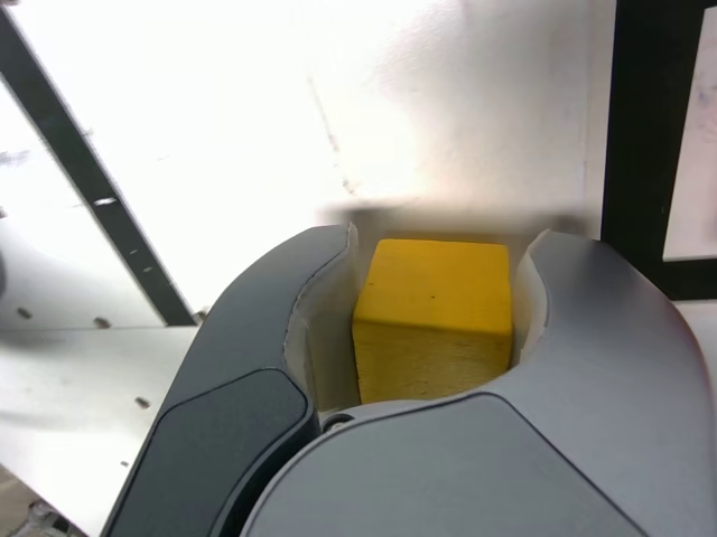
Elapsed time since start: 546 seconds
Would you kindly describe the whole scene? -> A grey gripper reaches in from the bottom of the view, with a yellow block between its two jaws. Behind it is a pale, brightly lit surface with black strips and some small dark marks or holes.
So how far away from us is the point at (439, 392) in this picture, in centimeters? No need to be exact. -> Looks like 12 cm.
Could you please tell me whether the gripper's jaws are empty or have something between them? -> Something is between them
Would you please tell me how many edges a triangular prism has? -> Nine edges
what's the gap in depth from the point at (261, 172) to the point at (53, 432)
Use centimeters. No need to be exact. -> The gap is 17 cm.
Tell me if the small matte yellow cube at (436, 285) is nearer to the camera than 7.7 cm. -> No.
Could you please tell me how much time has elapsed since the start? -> 546 seconds
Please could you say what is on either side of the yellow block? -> The gripper's jaws
